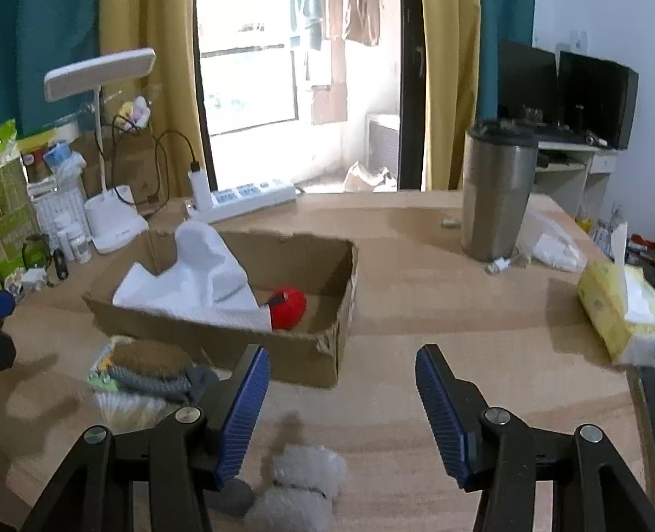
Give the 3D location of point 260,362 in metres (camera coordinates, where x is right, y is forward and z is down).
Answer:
(-0.023, 0.109, 0.033)

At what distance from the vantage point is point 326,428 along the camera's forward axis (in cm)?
22.8

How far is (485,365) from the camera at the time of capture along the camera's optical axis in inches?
10.23

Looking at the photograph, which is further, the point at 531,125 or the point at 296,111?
the point at 296,111

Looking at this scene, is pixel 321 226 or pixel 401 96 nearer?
pixel 321 226

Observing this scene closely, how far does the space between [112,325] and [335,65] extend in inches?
96.86

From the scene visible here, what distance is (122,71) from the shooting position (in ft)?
1.03

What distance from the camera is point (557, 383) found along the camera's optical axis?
0.23 meters

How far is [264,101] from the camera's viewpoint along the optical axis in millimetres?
2210

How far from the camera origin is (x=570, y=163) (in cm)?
113.1

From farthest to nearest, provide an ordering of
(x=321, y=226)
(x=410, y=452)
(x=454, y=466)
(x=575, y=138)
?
(x=575, y=138)
(x=321, y=226)
(x=410, y=452)
(x=454, y=466)

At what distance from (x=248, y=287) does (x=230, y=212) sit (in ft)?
0.72

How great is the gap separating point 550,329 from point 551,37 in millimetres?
2037

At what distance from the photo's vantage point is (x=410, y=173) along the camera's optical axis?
1361mm

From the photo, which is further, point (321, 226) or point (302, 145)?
point (302, 145)

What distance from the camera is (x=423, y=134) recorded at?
1258mm

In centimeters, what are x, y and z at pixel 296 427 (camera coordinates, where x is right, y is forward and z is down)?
(-2.4, 23.0, 12.2)

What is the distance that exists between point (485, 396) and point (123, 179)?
2.128 ft

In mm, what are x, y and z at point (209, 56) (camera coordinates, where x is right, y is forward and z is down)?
(-830, 1866, -1438)

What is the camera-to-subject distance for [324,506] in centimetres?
15.8

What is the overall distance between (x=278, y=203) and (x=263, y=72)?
6.642ft

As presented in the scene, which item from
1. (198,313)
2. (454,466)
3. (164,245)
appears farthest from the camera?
(164,245)

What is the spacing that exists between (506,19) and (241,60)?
1723 millimetres
